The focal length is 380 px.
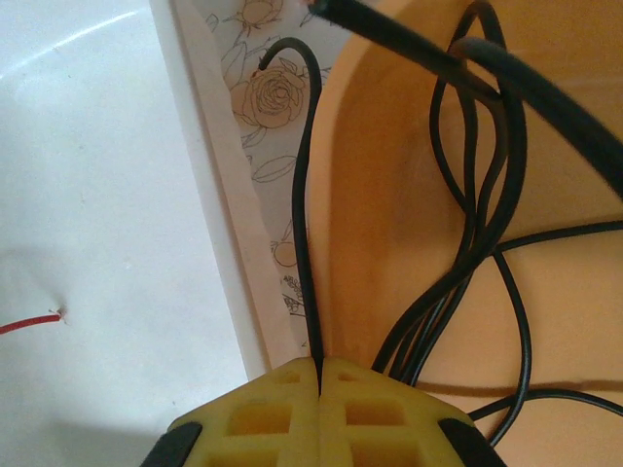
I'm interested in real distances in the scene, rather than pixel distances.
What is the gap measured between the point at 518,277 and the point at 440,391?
5.2 centimetres

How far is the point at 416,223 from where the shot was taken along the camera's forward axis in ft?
0.471

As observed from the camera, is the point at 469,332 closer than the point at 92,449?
Yes

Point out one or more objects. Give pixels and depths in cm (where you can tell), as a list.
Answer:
- black cable (301,243)
- orange tray (389,243): 14.5 cm

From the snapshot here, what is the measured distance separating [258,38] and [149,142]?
0.066 m

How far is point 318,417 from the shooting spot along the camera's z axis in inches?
2.53

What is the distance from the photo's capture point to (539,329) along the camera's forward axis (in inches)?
5.41

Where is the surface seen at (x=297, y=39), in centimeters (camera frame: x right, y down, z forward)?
(-0.7, -8.0, 15.6)

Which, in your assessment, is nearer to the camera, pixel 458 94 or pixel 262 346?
pixel 458 94

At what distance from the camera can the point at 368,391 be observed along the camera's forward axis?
73 millimetres

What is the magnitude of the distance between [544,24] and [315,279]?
0.117 metres

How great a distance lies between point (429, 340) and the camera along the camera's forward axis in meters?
0.143

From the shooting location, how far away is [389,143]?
134 mm

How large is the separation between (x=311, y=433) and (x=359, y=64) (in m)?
0.082

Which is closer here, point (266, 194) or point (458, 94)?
point (458, 94)

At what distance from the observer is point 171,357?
0.171 meters

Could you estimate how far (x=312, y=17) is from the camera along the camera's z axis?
15.6 centimetres

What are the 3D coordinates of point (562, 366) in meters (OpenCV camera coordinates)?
(0.090, 0.048, 0.136)
